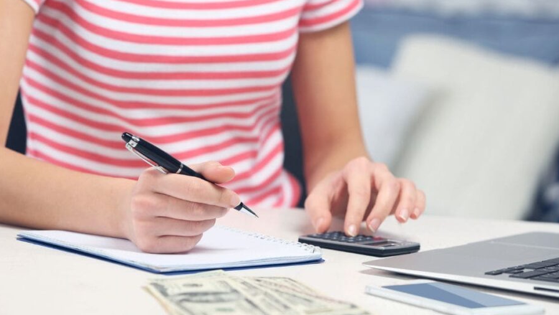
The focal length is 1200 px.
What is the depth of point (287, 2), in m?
1.316
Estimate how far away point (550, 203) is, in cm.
178.6
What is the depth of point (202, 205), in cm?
88.8
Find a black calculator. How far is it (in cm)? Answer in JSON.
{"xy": [361, 244], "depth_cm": 97.4}
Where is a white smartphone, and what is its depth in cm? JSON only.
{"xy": [457, 301], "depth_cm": 78.9}
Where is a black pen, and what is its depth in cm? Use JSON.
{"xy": [166, 161], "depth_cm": 87.3}
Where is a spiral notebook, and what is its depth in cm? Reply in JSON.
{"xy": [194, 259], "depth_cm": 88.4}
